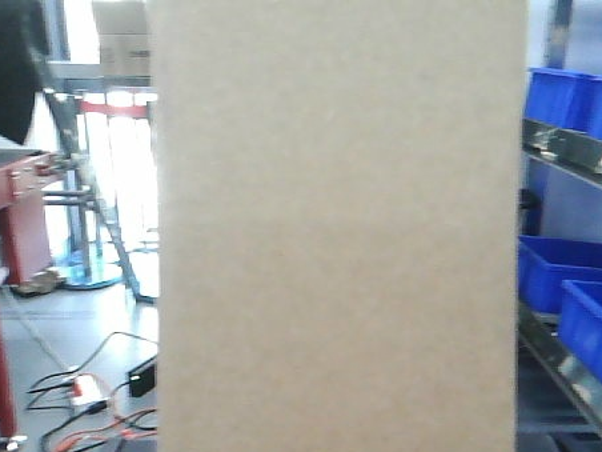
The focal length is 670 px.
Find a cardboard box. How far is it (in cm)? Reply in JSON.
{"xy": [341, 267], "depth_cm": 8.4}
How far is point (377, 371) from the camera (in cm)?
8.5
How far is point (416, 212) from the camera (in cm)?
8.4
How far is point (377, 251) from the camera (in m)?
0.084
